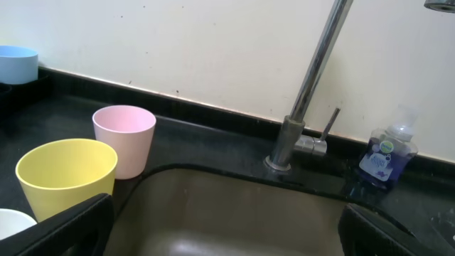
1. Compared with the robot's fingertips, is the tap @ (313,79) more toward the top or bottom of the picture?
top
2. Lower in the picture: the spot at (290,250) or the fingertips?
the spot at (290,250)
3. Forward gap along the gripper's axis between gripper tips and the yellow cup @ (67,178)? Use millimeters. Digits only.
102
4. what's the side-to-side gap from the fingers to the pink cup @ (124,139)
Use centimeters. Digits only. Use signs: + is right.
-13.4
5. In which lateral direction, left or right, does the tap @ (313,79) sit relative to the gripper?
right
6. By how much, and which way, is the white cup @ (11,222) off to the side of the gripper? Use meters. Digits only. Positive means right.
-0.216
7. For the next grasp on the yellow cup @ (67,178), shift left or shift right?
left
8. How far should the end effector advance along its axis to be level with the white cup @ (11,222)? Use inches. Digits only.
2.2
